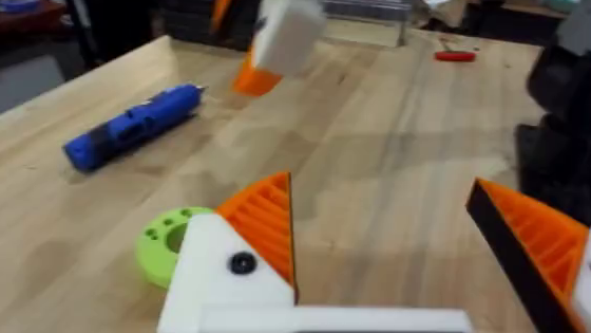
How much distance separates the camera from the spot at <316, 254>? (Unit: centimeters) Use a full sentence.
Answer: From the viewpoint of this photo, the spot at <316, 254> is 36.9 cm away.
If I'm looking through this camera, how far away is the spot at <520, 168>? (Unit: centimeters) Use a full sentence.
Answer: The spot at <520, 168> sits 47.3 cm from the camera.
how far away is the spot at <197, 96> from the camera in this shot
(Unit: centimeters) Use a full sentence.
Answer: From the viewpoint of this photo, the spot at <197, 96> is 55.6 cm away.
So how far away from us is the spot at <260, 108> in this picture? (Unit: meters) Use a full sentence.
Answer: The distance from the camera to the spot at <260, 108> is 0.597 m.
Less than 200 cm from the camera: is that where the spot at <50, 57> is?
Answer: yes
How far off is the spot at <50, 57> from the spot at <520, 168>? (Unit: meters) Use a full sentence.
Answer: The spot at <520, 168> and the spot at <50, 57> sit about 1.565 m from each other.
